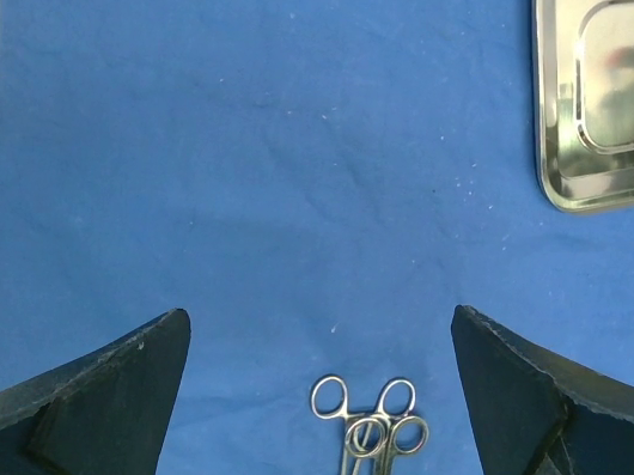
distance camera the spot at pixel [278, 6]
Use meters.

0.238m

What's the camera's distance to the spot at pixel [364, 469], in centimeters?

30.7cm

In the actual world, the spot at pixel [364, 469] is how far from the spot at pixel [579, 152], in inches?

9.8in

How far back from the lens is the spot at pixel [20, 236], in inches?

9.6in

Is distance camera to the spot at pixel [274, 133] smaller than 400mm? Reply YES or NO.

YES

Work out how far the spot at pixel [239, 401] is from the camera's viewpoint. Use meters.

0.282m

